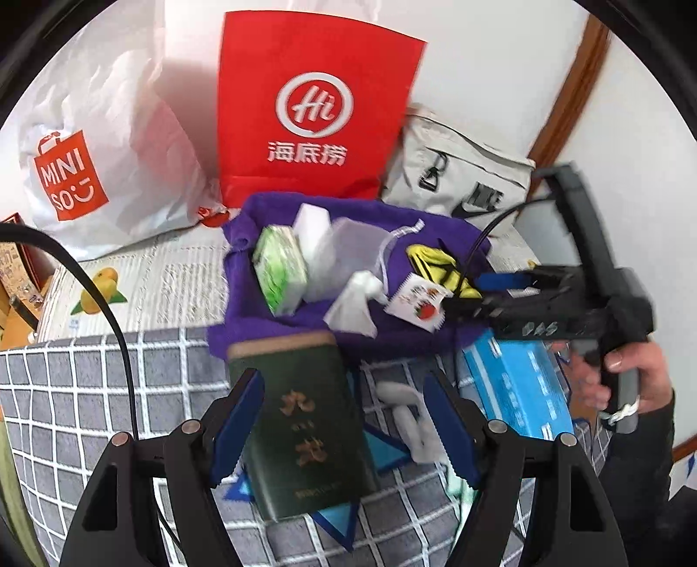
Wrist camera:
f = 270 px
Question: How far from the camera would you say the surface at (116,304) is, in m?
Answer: The camera is 0.214 meters from the surface at (116,304).

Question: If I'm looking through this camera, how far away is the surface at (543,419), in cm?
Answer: Roughly 19.0 centimeters.

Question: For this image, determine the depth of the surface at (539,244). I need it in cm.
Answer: Close to 59.3 centimeters.

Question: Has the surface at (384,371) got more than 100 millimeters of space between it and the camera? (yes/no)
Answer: yes

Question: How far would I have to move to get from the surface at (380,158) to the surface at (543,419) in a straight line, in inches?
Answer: roughly 14.3 inches

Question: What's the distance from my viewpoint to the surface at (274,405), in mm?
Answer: The surface at (274,405) sits about 153 millimeters away.

